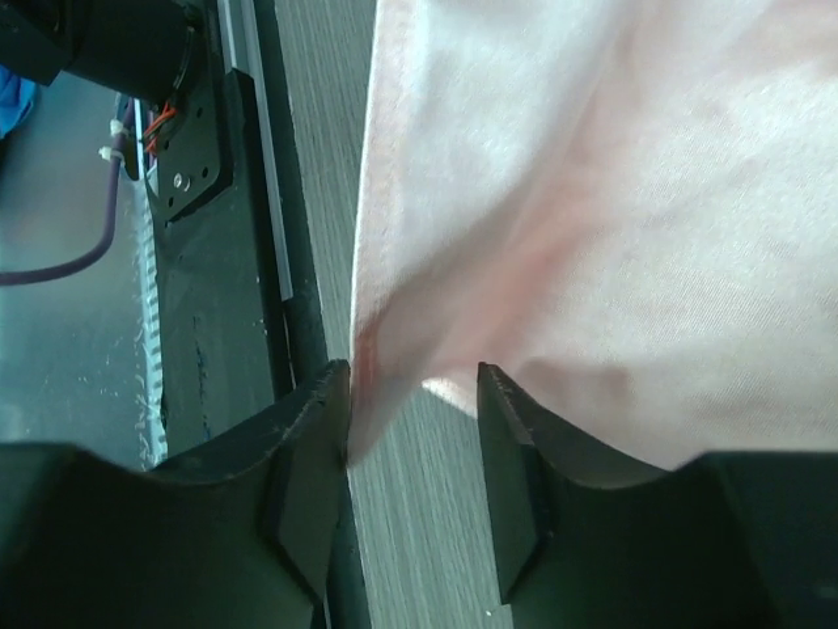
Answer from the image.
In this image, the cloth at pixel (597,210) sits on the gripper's right.
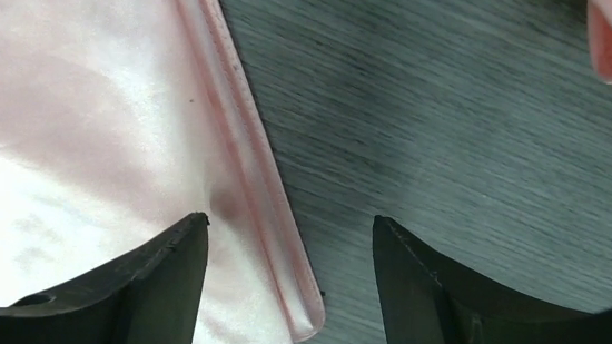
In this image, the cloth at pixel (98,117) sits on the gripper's left.
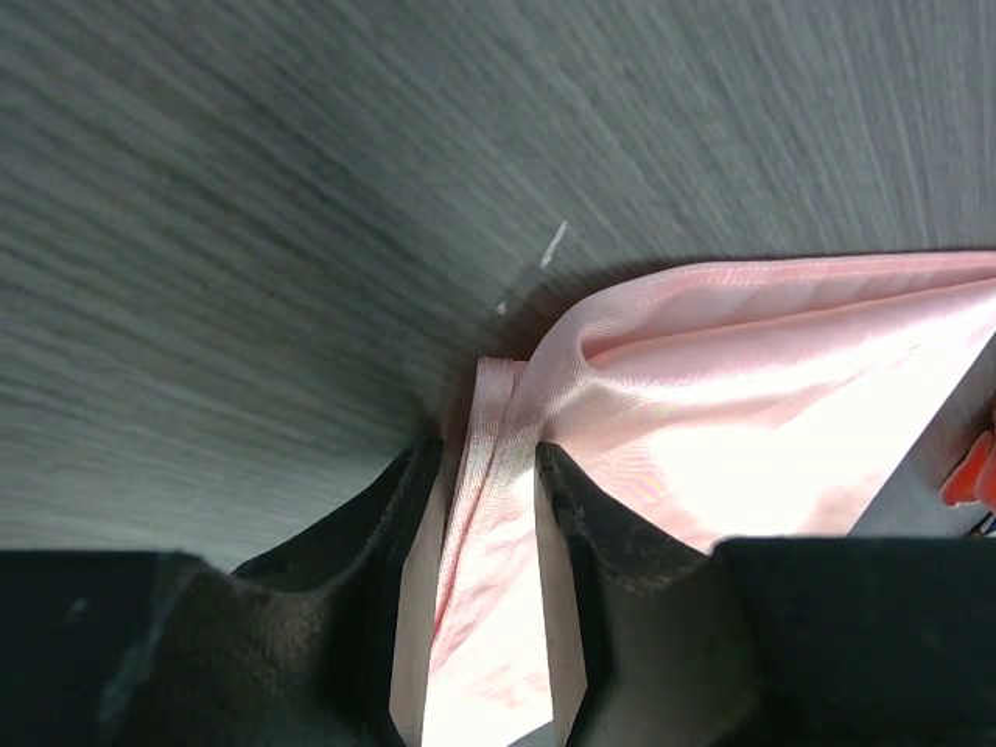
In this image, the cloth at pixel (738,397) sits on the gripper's right.
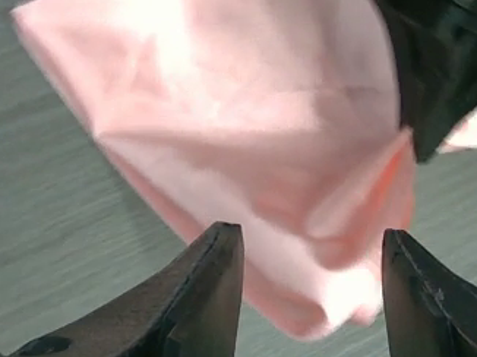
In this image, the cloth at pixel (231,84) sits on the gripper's left.
